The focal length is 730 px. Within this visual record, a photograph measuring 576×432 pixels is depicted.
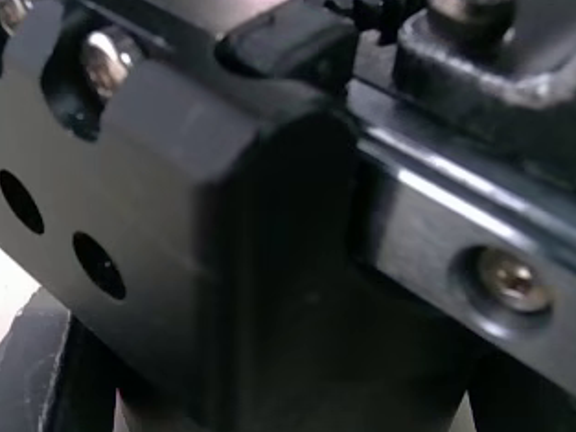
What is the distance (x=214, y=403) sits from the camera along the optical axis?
56 mm

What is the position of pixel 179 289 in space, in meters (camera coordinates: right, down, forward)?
(-0.008, 0.005, 0.052)

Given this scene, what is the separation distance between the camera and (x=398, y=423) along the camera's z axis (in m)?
0.079

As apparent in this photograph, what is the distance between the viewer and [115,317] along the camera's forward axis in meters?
0.059

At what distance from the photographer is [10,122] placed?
56 millimetres

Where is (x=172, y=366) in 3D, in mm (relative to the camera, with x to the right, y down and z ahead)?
(-9, 12, 57)

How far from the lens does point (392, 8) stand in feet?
0.200

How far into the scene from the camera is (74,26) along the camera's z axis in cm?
5.2

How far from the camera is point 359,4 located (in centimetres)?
6.0

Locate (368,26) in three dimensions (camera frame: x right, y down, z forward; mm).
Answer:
(7, -16, 61)

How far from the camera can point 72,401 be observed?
6.5 cm

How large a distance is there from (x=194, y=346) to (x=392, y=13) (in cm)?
3.2

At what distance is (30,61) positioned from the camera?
0.172ft
